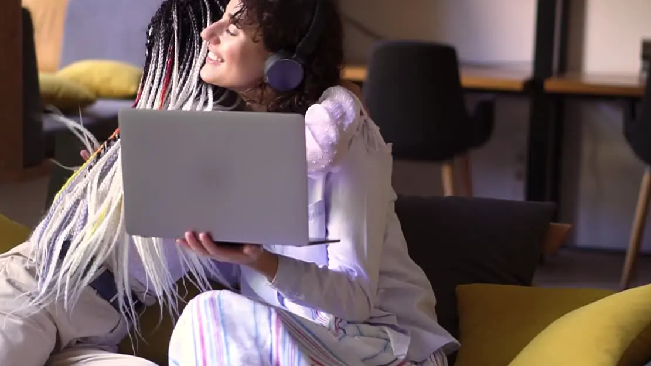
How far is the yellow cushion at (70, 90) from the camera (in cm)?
627.6
